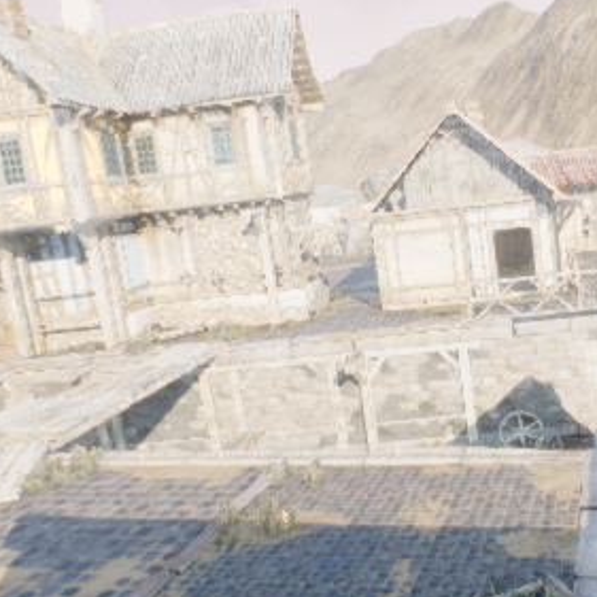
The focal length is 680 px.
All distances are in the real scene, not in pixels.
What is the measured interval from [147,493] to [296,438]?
9.18 m

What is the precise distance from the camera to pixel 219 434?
2003 cm

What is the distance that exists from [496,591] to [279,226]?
1696cm

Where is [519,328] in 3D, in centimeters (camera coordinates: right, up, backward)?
(584, -79, -1709)

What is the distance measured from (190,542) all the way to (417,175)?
14488 millimetres

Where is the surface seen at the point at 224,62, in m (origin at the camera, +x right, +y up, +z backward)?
(-2.10, 7.32, -21.85)

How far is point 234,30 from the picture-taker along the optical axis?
2251 centimetres

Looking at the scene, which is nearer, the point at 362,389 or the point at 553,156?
the point at 362,389

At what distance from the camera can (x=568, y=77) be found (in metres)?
71.4

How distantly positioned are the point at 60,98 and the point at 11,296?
258 inches

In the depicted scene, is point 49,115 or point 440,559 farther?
point 49,115

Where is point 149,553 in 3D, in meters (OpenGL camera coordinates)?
(-1.68, -3.05, -8.75)

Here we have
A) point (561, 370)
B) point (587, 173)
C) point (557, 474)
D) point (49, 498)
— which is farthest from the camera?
point (587, 173)

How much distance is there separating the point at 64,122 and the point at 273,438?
10.1m

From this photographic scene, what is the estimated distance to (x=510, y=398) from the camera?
17.6m

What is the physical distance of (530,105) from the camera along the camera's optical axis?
75.0 meters

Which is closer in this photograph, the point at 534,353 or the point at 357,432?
the point at 534,353

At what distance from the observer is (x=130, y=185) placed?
73.2 feet

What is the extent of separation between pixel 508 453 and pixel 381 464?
1.87 meters

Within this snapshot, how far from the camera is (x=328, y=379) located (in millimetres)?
18809

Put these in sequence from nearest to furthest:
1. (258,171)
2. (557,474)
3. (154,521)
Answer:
(557,474) < (154,521) < (258,171)

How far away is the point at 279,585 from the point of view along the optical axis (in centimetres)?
746

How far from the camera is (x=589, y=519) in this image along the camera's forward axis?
7.28 m
